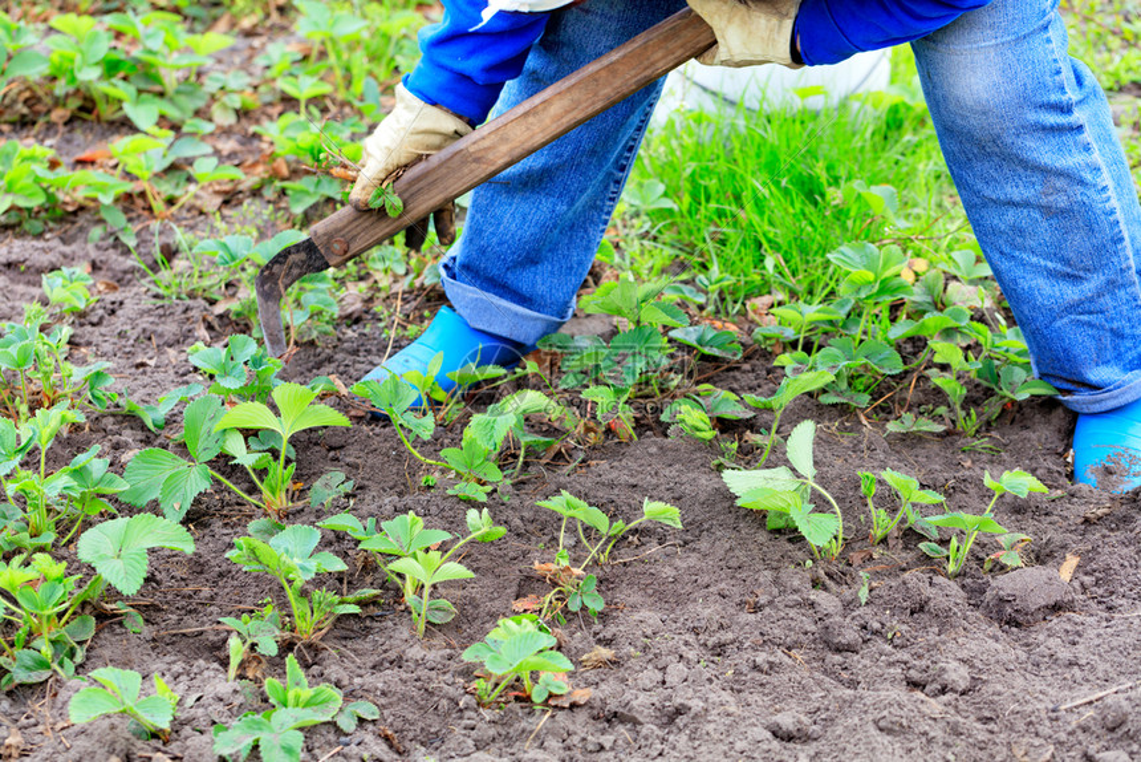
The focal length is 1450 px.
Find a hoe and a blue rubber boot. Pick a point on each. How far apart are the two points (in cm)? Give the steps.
Hoe: at (482, 158), depth ≈ 141.8 cm
Blue rubber boot: at (453, 351), depth ≈ 163.9 cm
Difference across the image ≈ 19.0 cm
Depth difference = 163.9 - 141.8 = 22.1 cm
Total distance = √(difference across the image² + depth difference²) = √(19.0² + 22.1²) = 29.1 cm
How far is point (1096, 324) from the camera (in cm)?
145.6
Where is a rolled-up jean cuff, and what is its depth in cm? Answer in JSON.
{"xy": [496, 311], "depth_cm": 162.7}
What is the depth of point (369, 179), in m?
1.45
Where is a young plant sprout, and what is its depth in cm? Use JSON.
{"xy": [419, 558], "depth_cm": 123.0}
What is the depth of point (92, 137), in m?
2.12
